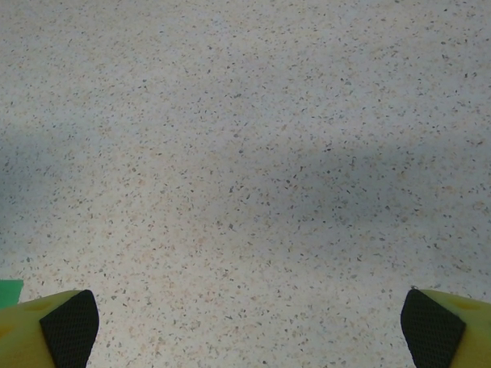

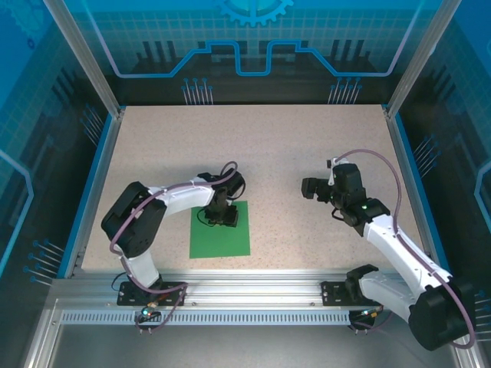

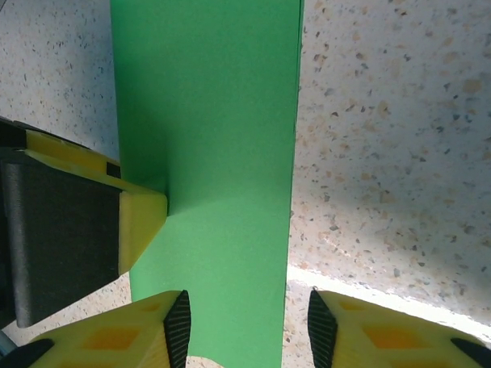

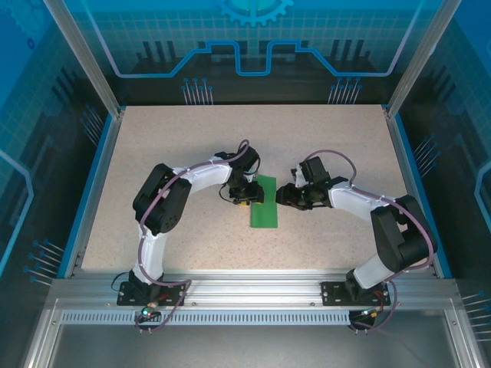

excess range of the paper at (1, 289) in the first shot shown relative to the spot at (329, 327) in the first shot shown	63 millimeters
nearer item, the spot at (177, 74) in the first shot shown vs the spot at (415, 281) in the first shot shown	the spot at (415, 281) in the first shot shown
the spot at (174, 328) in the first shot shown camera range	233 millimeters
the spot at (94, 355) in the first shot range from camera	237 millimeters
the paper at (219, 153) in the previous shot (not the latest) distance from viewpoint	144 millimeters
